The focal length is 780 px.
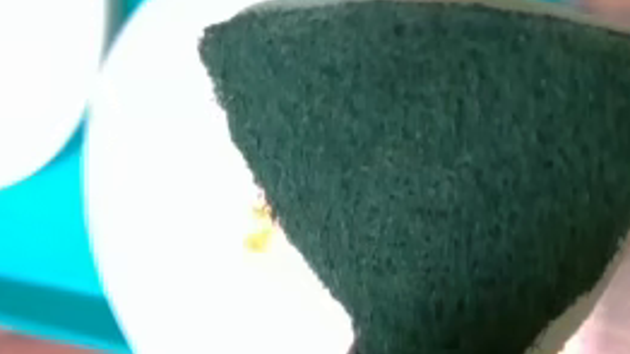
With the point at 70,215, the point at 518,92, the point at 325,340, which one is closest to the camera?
the point at 518,92

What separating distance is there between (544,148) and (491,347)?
0.066ft

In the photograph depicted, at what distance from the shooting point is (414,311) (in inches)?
3.04

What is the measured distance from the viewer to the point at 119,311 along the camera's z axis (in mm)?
336

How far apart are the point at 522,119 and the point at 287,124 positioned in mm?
24

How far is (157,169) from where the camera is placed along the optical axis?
0.313 m

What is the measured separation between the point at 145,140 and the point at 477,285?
0.813 feet

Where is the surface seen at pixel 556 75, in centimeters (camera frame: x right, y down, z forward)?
(2.4, -1.0, 7.4)

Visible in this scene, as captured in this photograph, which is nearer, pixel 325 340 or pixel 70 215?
pixel 325 340

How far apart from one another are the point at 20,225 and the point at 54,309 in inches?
1.59

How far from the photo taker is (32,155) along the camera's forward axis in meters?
0.341

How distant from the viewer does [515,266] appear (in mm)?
76

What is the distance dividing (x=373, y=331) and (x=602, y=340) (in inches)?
8.03

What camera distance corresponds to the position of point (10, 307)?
15.26 inches

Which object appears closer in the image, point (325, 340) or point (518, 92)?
point (518, 92)

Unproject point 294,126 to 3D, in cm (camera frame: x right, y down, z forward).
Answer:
(-0.2, -0.5, 8.0)

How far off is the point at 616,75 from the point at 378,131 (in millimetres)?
25

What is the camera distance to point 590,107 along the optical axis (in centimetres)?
7.5

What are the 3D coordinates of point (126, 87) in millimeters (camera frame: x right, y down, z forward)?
(-69, -34, 305)

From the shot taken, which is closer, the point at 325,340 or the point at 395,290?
the point at 395,290

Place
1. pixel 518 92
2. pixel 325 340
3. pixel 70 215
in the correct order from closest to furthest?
1. pixel 518 92
2. pixel 325 340
3. pixel 70 215

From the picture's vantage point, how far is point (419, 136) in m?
0.076

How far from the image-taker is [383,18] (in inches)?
3.02
